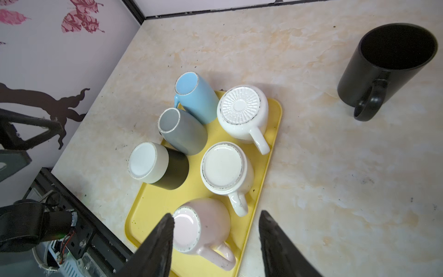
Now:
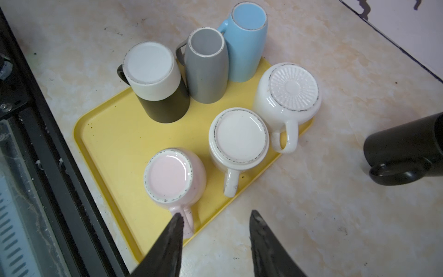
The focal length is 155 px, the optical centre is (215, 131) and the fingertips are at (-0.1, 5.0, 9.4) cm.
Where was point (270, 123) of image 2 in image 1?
[244, 138]
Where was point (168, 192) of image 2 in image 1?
[189, 241]
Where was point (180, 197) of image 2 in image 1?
[197, 239]
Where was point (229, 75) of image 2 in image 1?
[202, 123]
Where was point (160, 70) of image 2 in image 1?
[150, 158]
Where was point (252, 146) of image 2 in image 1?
[234, 167]
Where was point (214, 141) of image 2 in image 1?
[207, 182]
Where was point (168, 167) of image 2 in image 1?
[181, 222]
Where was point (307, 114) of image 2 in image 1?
[260, 116]
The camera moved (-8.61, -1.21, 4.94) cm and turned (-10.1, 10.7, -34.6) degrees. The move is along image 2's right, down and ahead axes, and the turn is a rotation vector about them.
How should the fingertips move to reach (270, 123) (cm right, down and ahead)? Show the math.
Match in image 1: (244, 138)
Lens distortion: small
Without the rotation = (244, 138) rotated by (10.1, -10.7, 34.6) degrees = (215, 119)
Shift in x = 215 - 270 = -55 px
Pixels from centre = 215 - 215 = 0 px
Depth = (focal length * move right - pixels from centre * move ahead) / shift = (155 * (-8.61) - 0 * 4.94) / (-55) = (-1334.55 - 0) / (-55) = -1334.55 / (-55) = 24.3 cm
Right of the camera: about 8.7 cm
Down from the camera: about -1.1 cm
From the fingertips = (right, down, depth) - fingertips = (8.7, -1.1, 24.3) - (-0.1, 5.0, 9.4) = (8.8, -6.1, 14.9) cm
If I closed now, would that point be between the fingertips? no
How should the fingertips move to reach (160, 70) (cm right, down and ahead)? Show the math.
Match in image 1: (150, 158)
Lens distortion: small
Without the rotation = (150, 158) rotated by (10.1, -10.7, 34.6) degrees = (118, 78)
Shift in x = 118 - 160 = -42 px
Pixels from centre = 118 - 215 = -97 px
Depth = (focal length * move right - pixels from centre * move ahead) / shift = (155 * (-8.61) - (-97) * 4.94) / (-42) = (-1334.55 - (-479.18)) / (-42) = -855.37 / (-42) = 20.4 cm
Right of the camera: about -7.2 cm
Down from the camera: about -7.5 cm
From the fingertips = (right, down, depth) - fingertips = (-7.2, -7.5, 20.4) - (-0.1, 5.0, 9.4) = (-7.1, -12.5, 11.0) cm
If I closed now, would that point be between the fingertips? no
